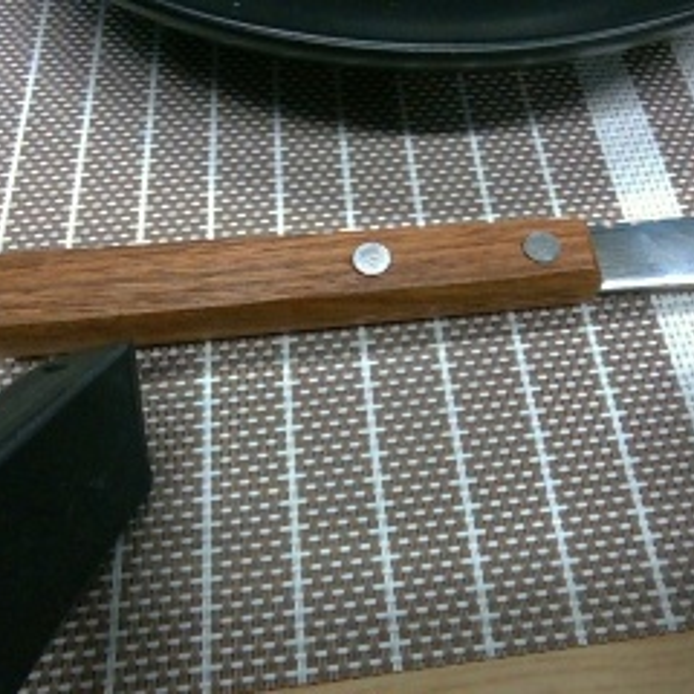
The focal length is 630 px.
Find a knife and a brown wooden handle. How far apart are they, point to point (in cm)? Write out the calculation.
Knife: at (59, 299), depth ≈ 9.3 cm
Brown wooden handle: at (200, 290), depth ≈ 9.5 cm
Gap across the image ≈ 2.1 cm
Depth gap = 9.5 - 9.3 = 0.2 cm
Straight-line distance = sqrt(gap across the image^2 + depth gap^2) = sqrt(2.1^2 + 0.2^2) = 2.1 cm
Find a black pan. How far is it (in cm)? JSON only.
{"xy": [368, 33], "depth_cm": 10.8}
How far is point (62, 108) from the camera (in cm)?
12.7
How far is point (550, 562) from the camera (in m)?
0.090
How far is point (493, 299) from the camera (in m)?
0.102
